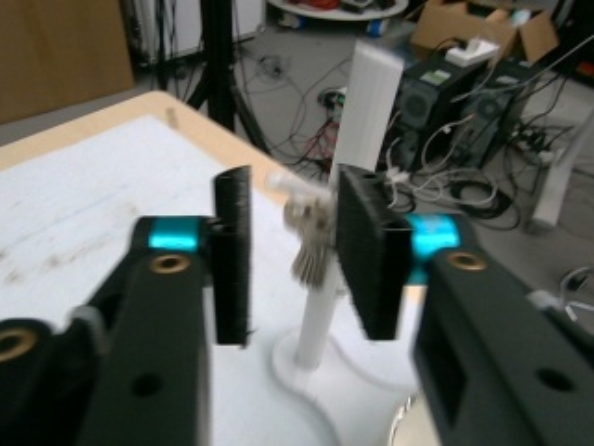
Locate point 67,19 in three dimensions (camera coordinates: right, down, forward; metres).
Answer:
(-0.943, -0.837, 1.569)

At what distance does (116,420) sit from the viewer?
0.04 m

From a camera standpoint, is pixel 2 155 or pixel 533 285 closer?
pixel 2 155

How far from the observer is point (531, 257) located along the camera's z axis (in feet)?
4.55

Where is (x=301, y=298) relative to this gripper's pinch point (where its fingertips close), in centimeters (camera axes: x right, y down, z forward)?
(0.5, 6.4, 27.0)

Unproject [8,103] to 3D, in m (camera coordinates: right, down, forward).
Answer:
(-1.240, -0.516, 1.618)

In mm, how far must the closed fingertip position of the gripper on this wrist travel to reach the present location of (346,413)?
232

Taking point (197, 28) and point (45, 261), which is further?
point (197, 28)

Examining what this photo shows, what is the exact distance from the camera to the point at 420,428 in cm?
24.5

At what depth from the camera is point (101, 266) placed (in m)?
0.38

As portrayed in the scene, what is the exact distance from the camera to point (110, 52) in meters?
1.76

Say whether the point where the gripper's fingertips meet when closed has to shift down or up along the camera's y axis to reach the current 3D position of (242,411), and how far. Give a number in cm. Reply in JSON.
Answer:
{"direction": "down", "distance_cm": 13.7}

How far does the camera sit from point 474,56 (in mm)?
1564

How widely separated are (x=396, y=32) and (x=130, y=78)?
74.72 inches

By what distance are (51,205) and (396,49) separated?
262.2cm

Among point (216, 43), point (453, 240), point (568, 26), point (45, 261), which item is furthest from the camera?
point (568, 26)

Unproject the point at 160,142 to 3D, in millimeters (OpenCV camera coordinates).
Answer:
(-189, -112, 543)

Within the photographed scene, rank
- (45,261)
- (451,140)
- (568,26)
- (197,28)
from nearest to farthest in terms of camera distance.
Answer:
(45,261)
(451,140)
(197,28)
(568,26)

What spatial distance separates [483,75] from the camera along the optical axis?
5.226 ft

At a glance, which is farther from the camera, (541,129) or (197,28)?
(197,28)

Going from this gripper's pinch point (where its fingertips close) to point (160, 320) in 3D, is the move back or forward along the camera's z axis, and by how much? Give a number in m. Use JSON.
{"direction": "back", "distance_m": 0.052}

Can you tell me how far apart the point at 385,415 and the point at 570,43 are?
9.193 feet

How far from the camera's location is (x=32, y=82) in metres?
1.63

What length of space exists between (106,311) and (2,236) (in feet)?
1.40

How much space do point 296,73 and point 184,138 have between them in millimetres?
1902

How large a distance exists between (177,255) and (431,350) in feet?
0.17

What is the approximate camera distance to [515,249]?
4.605 ft
